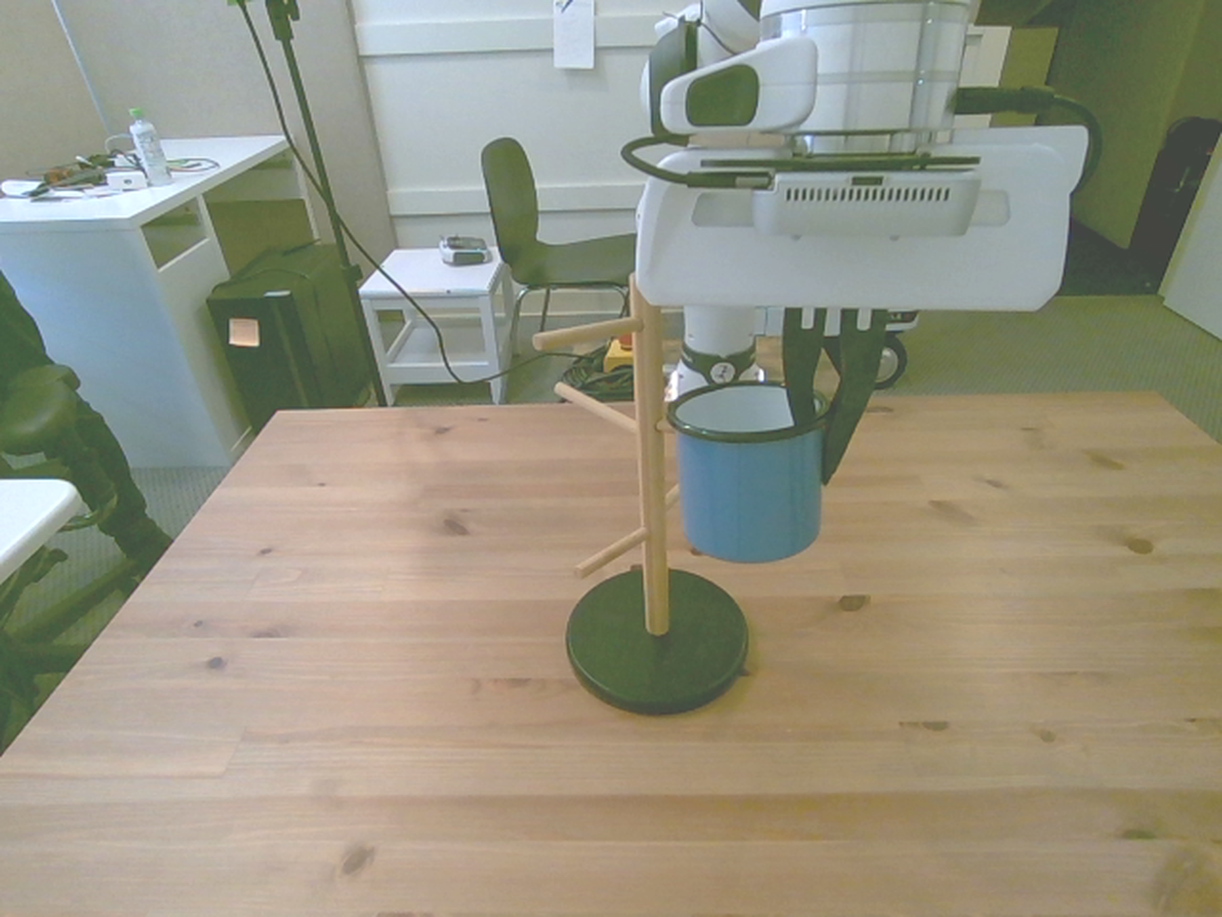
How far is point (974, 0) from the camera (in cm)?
36.9
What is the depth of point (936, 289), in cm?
35.0
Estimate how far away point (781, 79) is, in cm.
30.7
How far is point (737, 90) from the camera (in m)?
0.315
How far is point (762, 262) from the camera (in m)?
0.358
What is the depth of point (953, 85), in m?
0.310
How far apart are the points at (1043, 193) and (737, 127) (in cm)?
13.8
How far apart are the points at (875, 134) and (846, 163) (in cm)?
2.0
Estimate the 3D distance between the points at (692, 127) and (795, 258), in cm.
7.9
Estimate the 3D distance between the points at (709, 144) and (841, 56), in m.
0.063
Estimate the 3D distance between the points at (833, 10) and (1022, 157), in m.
0.104
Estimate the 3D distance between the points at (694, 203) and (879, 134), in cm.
8.7
